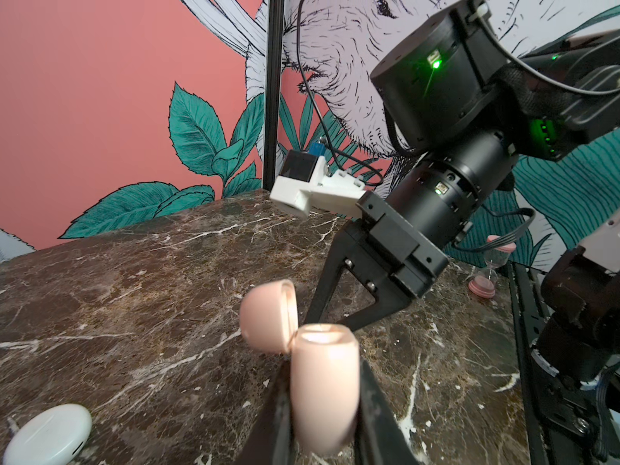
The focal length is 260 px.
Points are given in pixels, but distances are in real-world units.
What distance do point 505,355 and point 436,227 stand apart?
30.8 cm

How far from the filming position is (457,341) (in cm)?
37.0

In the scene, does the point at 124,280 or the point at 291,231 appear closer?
the point at 124,280

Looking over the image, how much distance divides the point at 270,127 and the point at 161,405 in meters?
0.75

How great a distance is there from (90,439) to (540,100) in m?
0.42

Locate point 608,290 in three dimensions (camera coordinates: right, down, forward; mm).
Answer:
(312, 57, 259)

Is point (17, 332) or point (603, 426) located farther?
point (17, 332)

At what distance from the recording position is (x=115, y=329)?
1.105ft

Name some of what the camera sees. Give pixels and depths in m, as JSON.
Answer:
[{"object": "pink hourglass", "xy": [489, 273], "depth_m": 0.470}, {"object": "pale pink charging case", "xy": [325, 386], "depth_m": 0.070}]

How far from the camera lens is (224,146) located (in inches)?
29.52

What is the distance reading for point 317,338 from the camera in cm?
7.6

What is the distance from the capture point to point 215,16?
0.62 metres

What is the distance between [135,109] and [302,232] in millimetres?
421

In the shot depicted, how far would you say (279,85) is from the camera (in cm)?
80.3

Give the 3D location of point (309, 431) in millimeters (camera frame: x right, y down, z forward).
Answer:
(0, 49, 71)

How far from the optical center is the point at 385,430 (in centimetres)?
6.4

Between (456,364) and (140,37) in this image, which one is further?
(140,37)

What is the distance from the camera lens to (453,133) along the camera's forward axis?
16.4 centimetres
